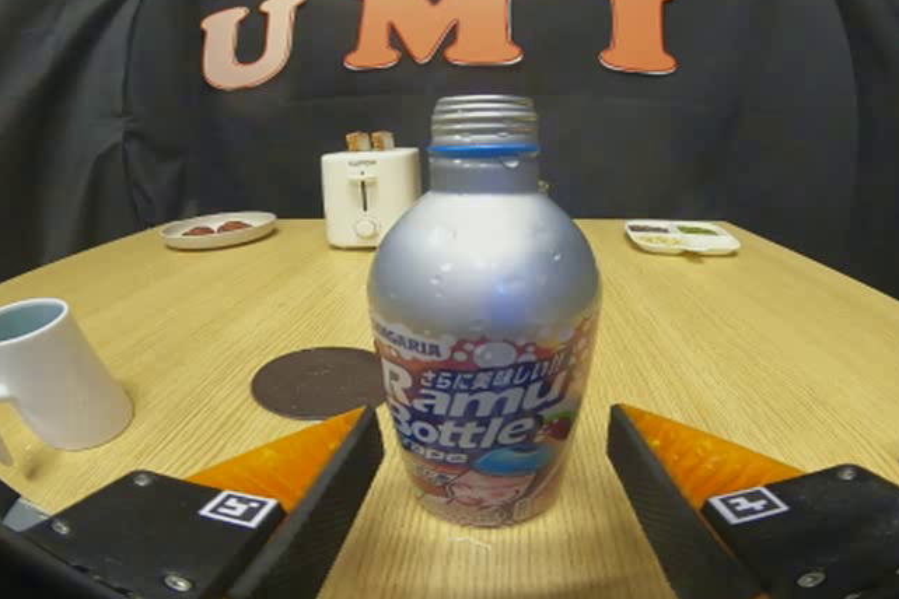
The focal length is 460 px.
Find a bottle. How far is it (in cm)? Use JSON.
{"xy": [485, 273], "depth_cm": 10.7}
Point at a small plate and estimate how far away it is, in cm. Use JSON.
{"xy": [179, 235], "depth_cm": 59.3}
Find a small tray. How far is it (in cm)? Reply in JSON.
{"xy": [658, 235], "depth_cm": 55.7}
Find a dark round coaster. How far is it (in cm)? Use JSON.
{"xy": [317, 382], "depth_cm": 25.4}
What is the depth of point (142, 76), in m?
0.71
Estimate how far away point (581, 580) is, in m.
0.12
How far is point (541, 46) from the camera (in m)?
0.74
